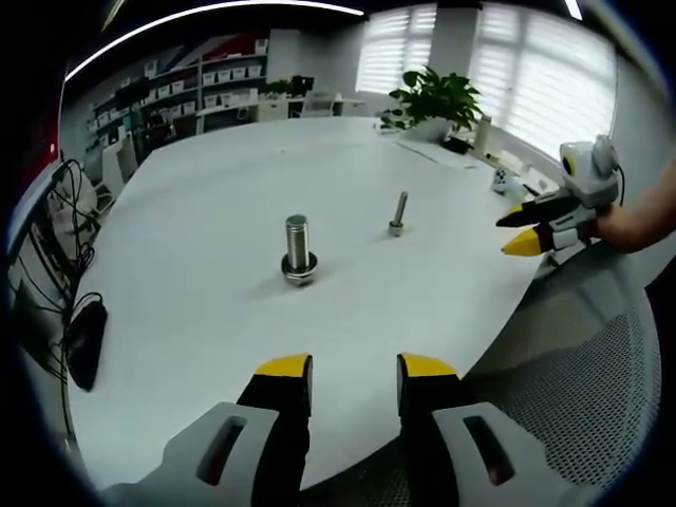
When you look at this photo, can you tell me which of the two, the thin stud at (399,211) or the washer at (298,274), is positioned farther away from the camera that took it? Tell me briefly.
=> The thin stud is more distant.
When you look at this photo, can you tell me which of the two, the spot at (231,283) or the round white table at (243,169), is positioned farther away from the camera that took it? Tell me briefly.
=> The round white table at (243,169) is more distant.
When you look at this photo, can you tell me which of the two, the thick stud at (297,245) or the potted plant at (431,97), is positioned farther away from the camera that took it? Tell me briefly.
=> The potted plant is more distant.
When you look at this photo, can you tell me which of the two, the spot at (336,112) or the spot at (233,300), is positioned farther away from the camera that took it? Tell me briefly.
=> The spot at (336,112) is more distant.
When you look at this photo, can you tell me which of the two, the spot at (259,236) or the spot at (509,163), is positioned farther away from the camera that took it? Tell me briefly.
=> The spot at (509,163) is more distant.
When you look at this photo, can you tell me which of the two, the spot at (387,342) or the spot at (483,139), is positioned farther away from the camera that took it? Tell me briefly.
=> The spot at (483,139) is more distant.
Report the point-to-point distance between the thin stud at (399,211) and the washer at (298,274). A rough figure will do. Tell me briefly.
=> About 152 mm apart.
